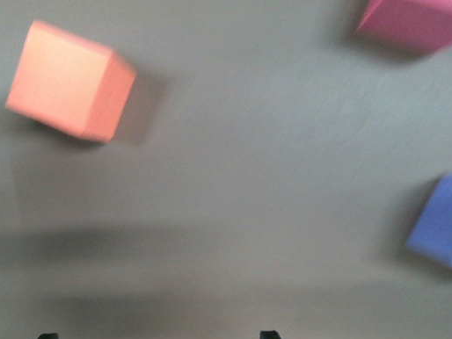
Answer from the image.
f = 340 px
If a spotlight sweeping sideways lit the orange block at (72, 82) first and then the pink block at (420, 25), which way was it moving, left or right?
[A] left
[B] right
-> B
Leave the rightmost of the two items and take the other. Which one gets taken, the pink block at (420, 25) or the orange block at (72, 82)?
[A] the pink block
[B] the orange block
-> B
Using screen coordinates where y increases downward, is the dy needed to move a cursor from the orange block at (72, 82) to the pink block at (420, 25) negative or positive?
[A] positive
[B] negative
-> B
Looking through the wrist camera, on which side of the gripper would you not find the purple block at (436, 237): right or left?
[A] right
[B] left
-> B
